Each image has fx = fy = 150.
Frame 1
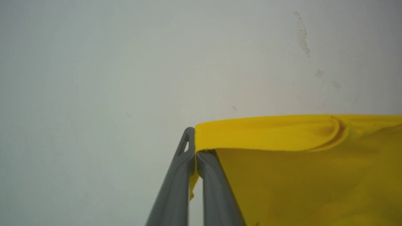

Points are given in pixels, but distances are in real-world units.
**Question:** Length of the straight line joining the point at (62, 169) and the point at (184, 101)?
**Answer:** about 11.9 inches

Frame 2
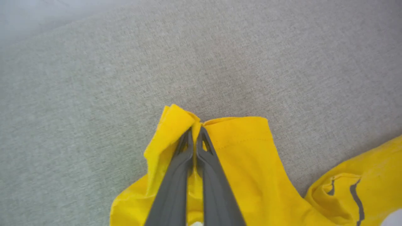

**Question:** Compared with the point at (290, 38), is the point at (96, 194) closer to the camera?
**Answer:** yep

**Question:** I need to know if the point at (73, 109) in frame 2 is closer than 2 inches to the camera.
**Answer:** nope

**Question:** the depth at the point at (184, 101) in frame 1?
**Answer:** about 11.2 inches

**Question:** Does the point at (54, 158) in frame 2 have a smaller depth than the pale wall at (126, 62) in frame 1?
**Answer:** yep

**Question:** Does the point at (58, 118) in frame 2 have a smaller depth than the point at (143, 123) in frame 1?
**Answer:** yep

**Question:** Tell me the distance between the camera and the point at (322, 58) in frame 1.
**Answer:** about 11.5 inches

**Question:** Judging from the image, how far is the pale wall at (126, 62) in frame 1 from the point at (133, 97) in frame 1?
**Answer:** about 2.4 inches

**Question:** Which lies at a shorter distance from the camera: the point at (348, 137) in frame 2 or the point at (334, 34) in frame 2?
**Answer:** the point at (348, 137) in frame 2

